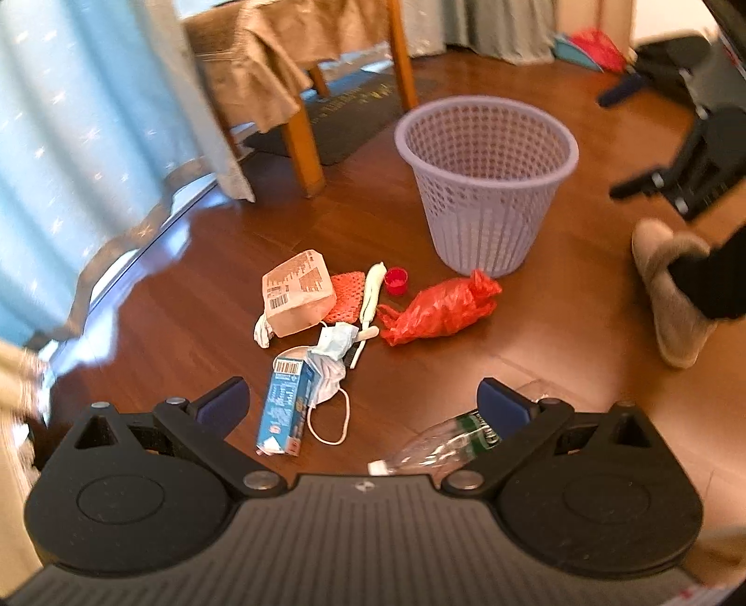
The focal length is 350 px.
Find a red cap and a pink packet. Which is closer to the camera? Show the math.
Red cap: at (396, 282), depth ≈ 54.0 cm
Pink packet: at (297, 291), depth ≈ 47.2 cm
Compare the depths: 47.2 < 54.0
Answer: pink packet
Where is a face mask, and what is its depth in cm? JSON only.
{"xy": [331, 368], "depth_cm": 45.9}
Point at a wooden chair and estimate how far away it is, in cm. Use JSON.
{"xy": [298, 93], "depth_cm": 46.9}
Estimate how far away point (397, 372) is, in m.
0.465
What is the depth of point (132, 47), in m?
0.462
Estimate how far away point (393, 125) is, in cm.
84.9
